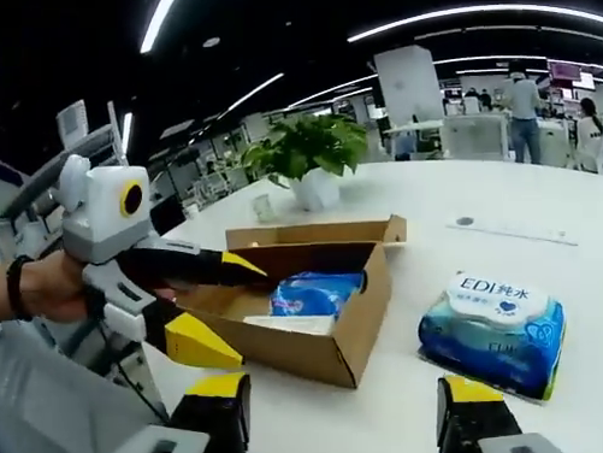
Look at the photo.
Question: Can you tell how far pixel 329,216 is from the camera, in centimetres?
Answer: 71.5 cm

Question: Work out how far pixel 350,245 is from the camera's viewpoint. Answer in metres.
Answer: 0.331 m

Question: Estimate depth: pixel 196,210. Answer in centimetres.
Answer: 158.0 cm

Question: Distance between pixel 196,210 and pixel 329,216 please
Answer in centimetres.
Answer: 116.2 cm

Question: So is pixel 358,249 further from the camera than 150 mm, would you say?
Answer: Yes

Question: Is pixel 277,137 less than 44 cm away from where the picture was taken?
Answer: No

